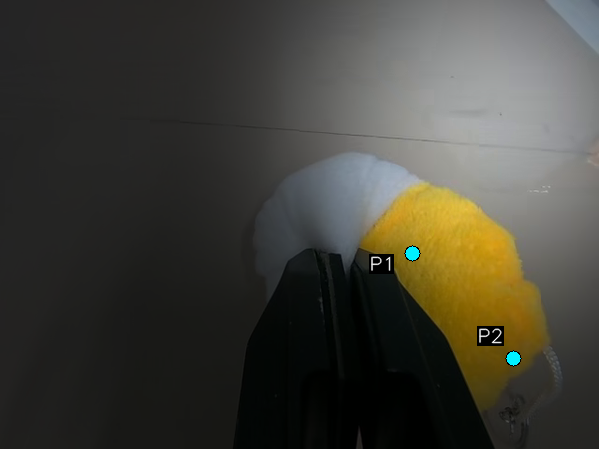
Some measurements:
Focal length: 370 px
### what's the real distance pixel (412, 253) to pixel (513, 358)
3.4 cm.

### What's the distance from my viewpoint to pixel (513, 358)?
8.8 cm.

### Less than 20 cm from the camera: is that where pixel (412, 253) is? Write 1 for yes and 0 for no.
1

